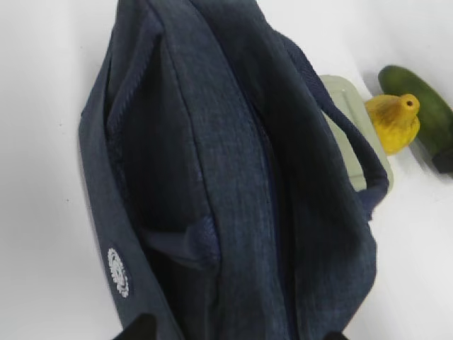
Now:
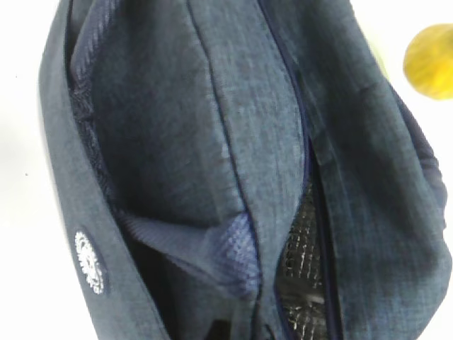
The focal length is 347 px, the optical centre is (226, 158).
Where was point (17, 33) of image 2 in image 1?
[62, 86]
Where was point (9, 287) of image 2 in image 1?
[54, 290]
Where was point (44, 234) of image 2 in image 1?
[83, 245]
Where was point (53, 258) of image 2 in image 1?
[90, 265]
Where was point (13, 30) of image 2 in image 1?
[59, 84]
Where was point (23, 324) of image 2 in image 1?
[65, 321]
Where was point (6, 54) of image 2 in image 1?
[54, 103]
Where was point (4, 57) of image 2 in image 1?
[52, 105]
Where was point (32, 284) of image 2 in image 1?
[72, 287]
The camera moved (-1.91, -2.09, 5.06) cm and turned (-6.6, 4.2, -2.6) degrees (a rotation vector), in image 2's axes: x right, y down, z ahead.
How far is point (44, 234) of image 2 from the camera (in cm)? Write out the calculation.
Same point in image 1: (83, 245)
Lens distortion: small
Without the rotation = (83, 245) rotated by (6.6, -4.2, 2.6) degrees = (53, 199)
Disparity in y = 199 - 234 = -35 px
Pixels from centre = 199 - 158 = 41 px
Depth = (focal length · move down - pixels from centre · move ahead) / disparity = (347 · (-2.09) - 41 · 5.06) / (-35) = (-725.23 - 207.46) / (-35) = -932.69 / (-35) = 26.6 cm
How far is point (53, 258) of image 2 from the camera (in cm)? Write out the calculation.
Same point in image 1: (90, 265)
Lens distortion: small
Without the rotation = (90, 265) rotated by (6.6, -4.2, 2.6) degrees = (60, 218)
Disparity in y = 218 - 258 = -40 px
Pixels from centre = 218 - 158 = 60 px
Depth = (focal length · move down - pixels from centre · move ahead) / disparity = (347 · (-2.09) - 60 · 5.06) / (-40) = (-725.23 - 303.6) / (-40) = -1028.83 / (-40) = 25.7 cm
